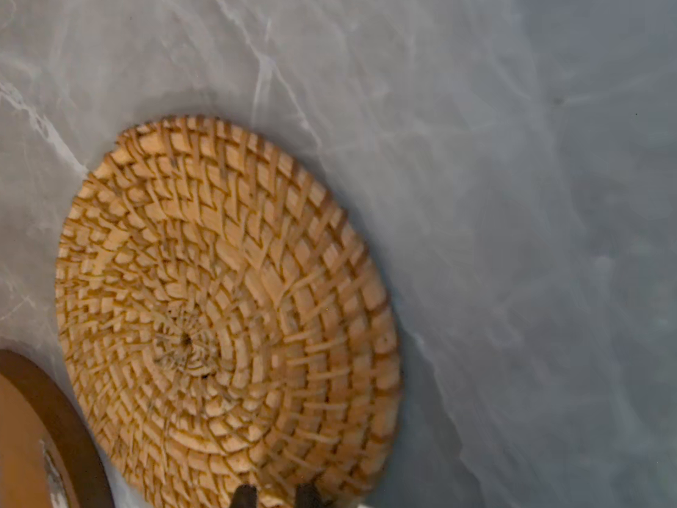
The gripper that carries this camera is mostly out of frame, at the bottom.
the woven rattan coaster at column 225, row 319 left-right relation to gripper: Left
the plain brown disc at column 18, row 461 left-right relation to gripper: Left
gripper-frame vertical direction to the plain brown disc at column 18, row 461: Down
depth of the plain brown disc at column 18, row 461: 0.149m
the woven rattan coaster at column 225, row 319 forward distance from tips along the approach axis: 0.025m
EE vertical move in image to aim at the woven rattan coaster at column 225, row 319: Up
